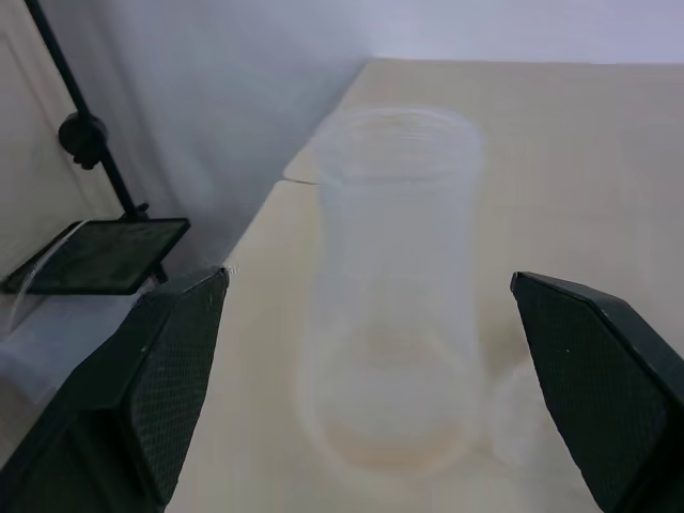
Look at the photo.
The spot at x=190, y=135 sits 883mm from the camera.
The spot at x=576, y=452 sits 75mm from the camera.
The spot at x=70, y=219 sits 816mm from the camera.
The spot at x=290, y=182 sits 380mm from the camera.
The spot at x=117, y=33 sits 788mm from the camera.
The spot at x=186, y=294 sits 76mm from the camera.
